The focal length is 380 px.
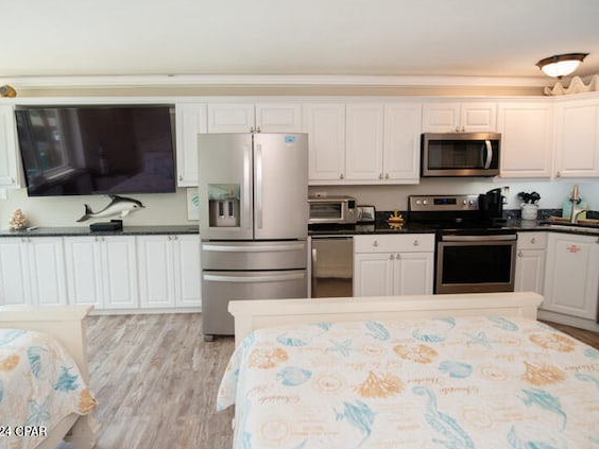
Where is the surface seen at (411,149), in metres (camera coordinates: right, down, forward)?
(1.17, -0.79, 3.92)

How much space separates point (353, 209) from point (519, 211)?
6.72ft

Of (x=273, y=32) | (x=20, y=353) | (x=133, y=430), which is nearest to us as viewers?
(x=20, y=353)

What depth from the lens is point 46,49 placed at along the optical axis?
127 inches

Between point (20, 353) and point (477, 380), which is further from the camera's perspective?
point (20, 353)

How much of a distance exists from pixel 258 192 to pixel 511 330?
7.30 ft

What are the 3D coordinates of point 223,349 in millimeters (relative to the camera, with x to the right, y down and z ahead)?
(-640, 1059, 3219)

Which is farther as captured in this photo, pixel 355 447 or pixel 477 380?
pixel 477 380

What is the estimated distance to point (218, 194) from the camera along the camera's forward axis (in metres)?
3.36

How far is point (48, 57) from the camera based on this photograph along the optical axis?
3.45 meters

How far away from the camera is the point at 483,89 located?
13.7 feet

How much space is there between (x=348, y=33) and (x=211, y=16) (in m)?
1.01

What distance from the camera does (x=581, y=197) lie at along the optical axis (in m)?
4.08

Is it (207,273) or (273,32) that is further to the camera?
(207,273)

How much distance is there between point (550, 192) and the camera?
13.8 ft

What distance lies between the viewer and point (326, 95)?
13.6 ft

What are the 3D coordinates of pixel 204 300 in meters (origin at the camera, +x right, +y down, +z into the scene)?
(-0.85, 0.69, 3.43)

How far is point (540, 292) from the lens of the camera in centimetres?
372

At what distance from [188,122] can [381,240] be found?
228 centimetres

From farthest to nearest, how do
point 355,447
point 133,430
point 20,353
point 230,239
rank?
point 230,239 → point 133,430 → point 20,353 → point 355,447

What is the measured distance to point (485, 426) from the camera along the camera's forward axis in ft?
3.26

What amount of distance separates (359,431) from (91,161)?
3944mm

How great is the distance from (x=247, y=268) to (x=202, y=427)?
4.65 feet
